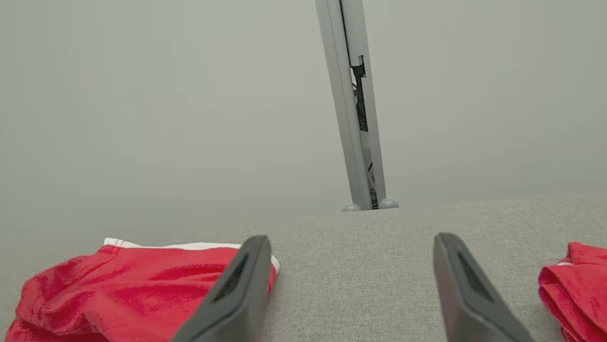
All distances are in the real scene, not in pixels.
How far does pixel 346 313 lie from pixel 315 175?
1.539ft

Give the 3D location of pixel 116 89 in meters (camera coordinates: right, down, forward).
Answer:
(-0.336, -0.144, 0.785)

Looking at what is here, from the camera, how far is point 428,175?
0.70 m

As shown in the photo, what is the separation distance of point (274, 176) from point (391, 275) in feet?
1.54

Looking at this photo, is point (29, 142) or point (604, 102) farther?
point (29, 142)

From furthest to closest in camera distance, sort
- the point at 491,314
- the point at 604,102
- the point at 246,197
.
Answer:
the point at 246,197
the point at 604,102
the point at 491,314

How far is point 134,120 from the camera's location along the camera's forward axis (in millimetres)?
798

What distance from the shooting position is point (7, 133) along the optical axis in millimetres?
857

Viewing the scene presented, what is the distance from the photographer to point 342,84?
698 millimetres

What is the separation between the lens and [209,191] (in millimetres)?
813

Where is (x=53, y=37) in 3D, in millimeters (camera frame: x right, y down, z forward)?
(-435, -232, 772)

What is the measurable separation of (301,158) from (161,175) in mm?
283

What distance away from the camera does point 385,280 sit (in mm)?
323

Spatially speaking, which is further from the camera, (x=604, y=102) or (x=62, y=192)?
(x=62, y=192)

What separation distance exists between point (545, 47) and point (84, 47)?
30.35 inches

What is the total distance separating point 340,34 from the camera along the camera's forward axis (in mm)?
679

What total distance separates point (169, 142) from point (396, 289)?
0.61m

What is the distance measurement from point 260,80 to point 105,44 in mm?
280

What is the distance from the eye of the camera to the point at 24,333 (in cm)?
27.2

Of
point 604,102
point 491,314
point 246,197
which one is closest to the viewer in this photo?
point 491,314

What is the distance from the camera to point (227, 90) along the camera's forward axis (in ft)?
2.44

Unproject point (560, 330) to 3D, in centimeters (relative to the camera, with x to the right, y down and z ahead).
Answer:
(15.2, 9.4, 21.5)

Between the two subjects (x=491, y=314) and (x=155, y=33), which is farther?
(x=155, y=33)
